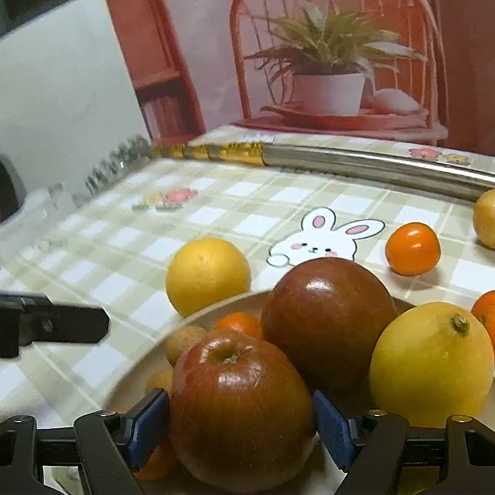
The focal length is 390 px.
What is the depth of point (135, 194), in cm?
47.4
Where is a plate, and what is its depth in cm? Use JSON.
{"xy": [316, 482], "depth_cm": 14.8}
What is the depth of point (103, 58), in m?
1.071
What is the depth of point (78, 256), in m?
0.381
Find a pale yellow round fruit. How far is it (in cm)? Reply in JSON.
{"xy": [432, 364], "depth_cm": 12.7}
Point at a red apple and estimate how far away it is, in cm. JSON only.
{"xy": [242, 420], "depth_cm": 11.3}
